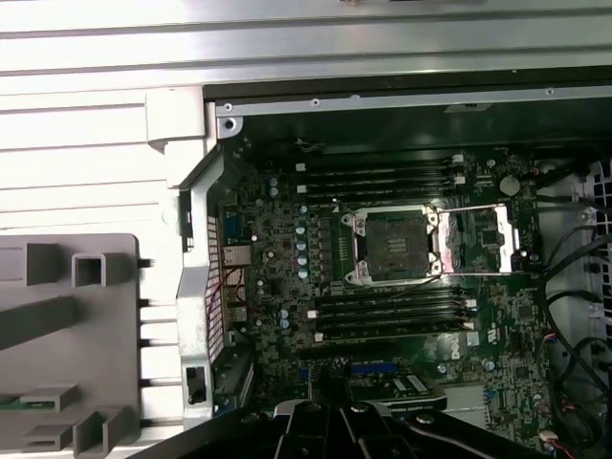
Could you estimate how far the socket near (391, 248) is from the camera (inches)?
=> 14.3 in
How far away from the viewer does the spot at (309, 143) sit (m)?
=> 0.330 m
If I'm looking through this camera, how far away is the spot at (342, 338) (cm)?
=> 35.7 cm
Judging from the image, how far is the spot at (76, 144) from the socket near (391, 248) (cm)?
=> 33.1 cm
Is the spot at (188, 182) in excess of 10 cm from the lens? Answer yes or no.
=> yes
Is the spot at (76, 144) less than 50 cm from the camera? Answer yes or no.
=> yes
